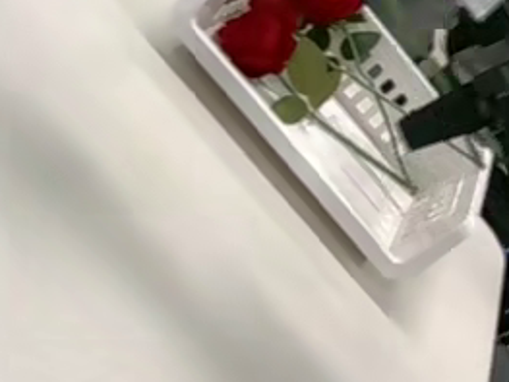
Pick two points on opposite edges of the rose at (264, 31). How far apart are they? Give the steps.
Actual span: about 6.7 cm
Edges: (244, 11), (290, 57)
Apparent span = sqrt((290 - 244)^2 + (57 - 11)^2) = 65 px
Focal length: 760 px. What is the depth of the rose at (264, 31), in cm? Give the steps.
Distance from the camera = focal length * actual span / apparent span = 760 * 6.7 / 65 = 78.3 cm
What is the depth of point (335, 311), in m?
0.723
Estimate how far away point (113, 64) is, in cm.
67.1
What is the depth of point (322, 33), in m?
0.884
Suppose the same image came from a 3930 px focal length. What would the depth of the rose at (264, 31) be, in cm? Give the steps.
Distance from the camera = focal length * actual span / apparent span = 3930 * 6.7 / 65 = 405.1 cm
